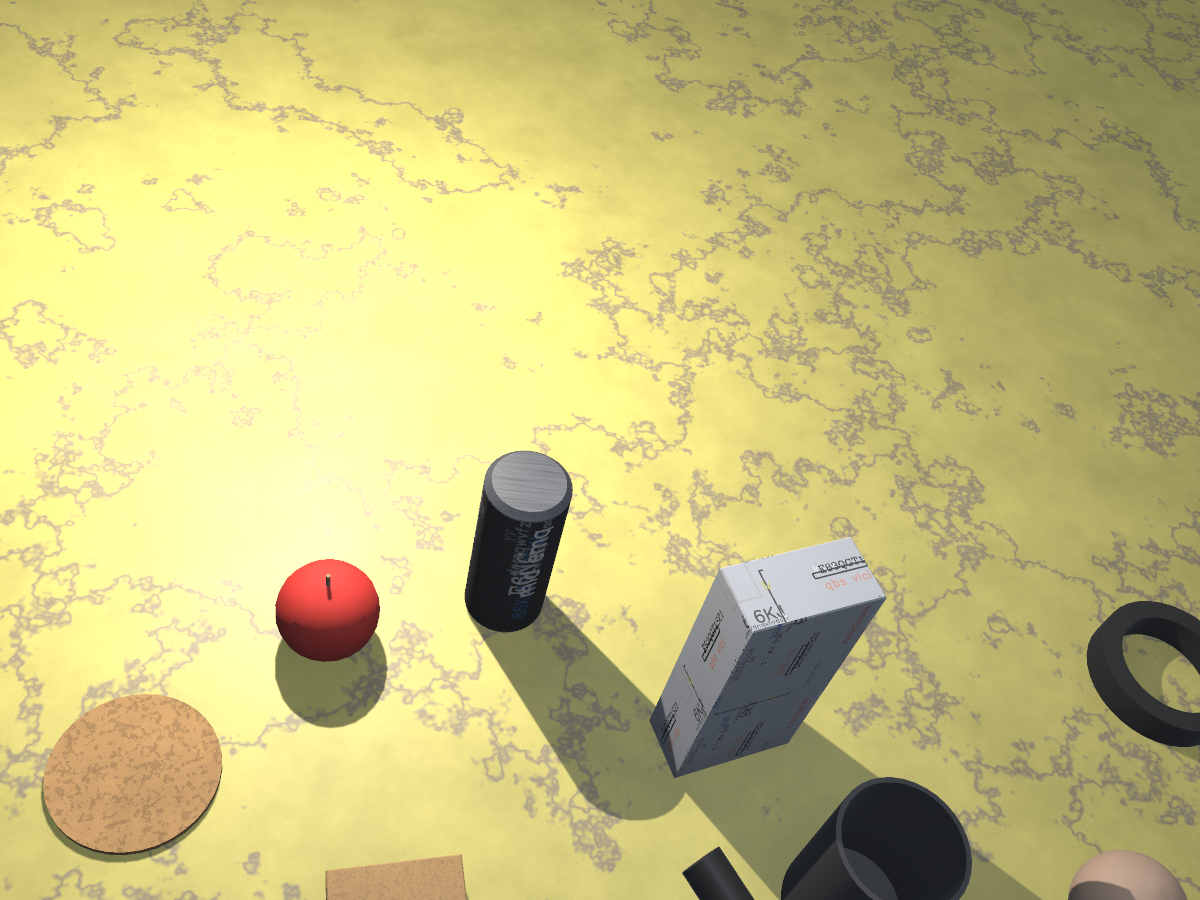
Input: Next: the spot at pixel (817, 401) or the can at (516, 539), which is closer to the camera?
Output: The can at (516, 539), it seems.
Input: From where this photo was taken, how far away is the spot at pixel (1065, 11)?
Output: Somewhere near 59.0 in.
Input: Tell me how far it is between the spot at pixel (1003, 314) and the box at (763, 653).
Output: Just about 23.1 in.
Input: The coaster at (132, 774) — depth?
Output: Roughly 26.9 in.
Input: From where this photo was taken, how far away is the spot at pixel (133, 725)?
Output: It's roughly 27.6 in from the lens.
